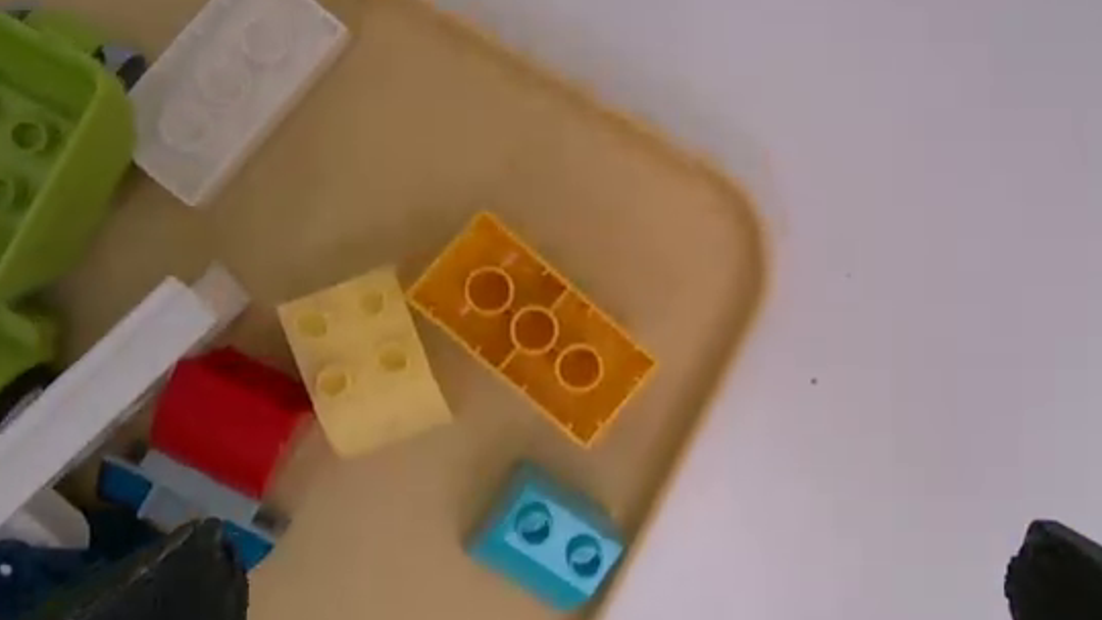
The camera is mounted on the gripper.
In this photo, the way the pale yellow brick at (366, 362) must go, left or right, to reach the teal brick at (549, 537) is right.
If the robot picked up the teal brick at (549, 537), it would carry it to the white brick at (237, 82) by moving it to the left in the frame.
For the orange-yellow brick at (533, 331) to get to the pale yellow brick at (366, 362), it must be dragged across the image to the left.
The pale yellow brick at (366, 362) is the target; the vertical direction the white brick at (237, 82) needs to travel in the image is down.
